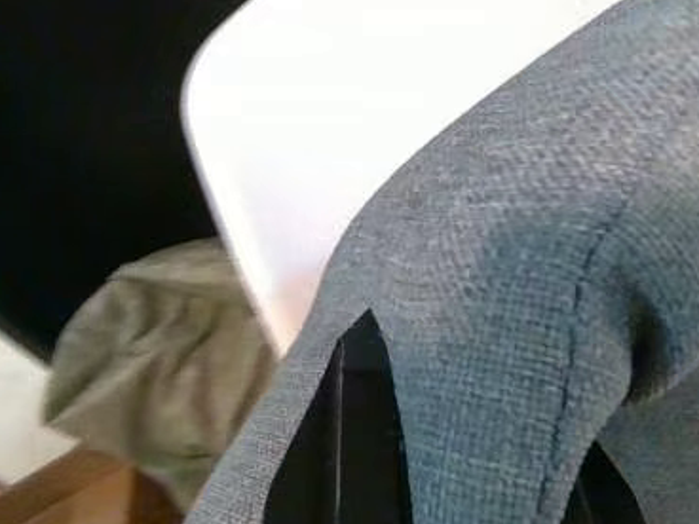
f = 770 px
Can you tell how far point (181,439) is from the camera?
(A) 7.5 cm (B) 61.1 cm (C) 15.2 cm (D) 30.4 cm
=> B
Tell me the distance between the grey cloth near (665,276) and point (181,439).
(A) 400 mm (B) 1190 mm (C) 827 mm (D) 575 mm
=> D
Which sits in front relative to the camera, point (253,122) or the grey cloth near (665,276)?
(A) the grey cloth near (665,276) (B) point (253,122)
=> A
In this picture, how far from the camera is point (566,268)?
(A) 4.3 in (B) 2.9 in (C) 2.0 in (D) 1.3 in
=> B
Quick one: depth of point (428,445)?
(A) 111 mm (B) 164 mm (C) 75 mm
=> C
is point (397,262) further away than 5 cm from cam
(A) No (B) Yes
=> B
